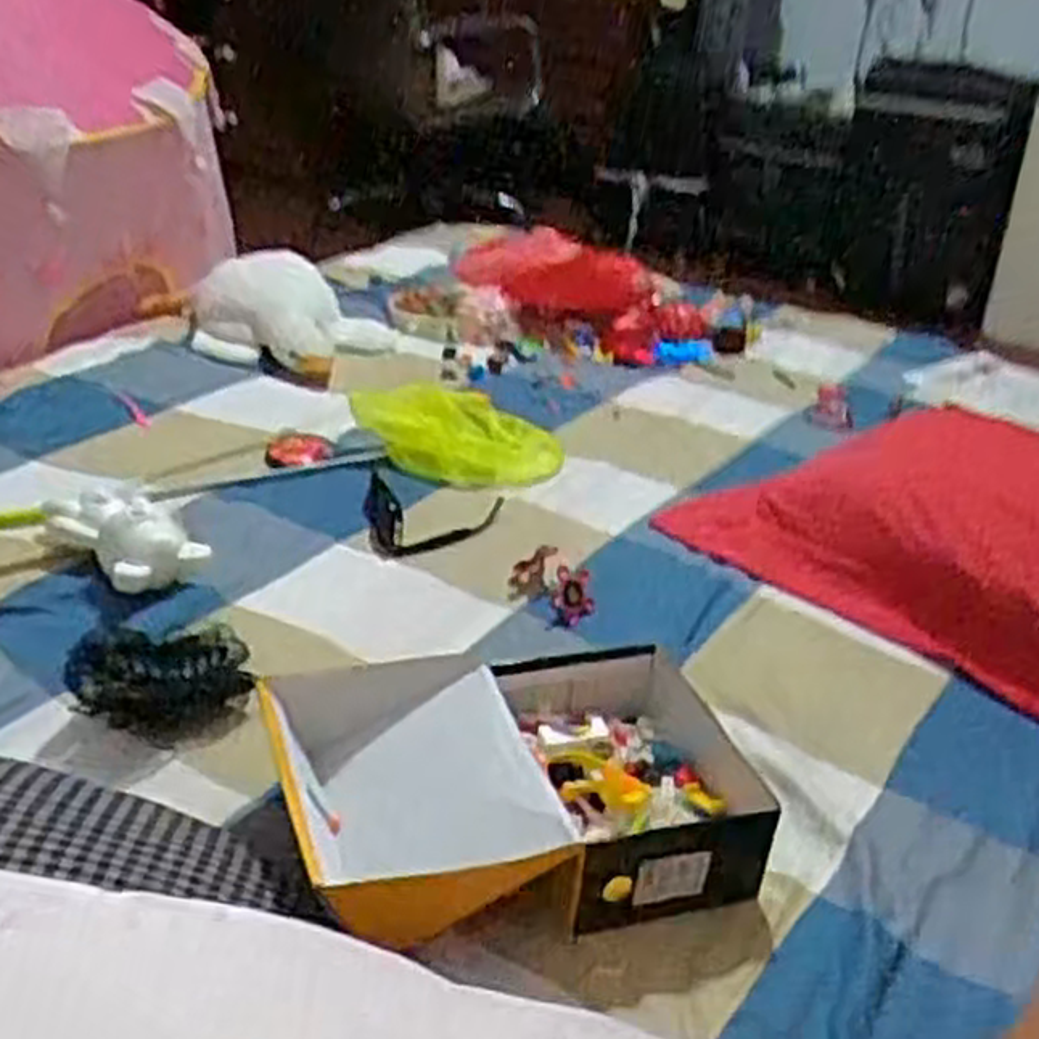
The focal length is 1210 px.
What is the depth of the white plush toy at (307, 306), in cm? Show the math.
Edges: (188, 294), (436, 351)
True size: about 32.0 cm
Size in the image = sqrt((436 - 188)^2 + (351 - 294)^2) = 254 px
Distance from the camera = focal length * true size / size in the image = 1210 * 32.0 / 254 = 152.4 cm
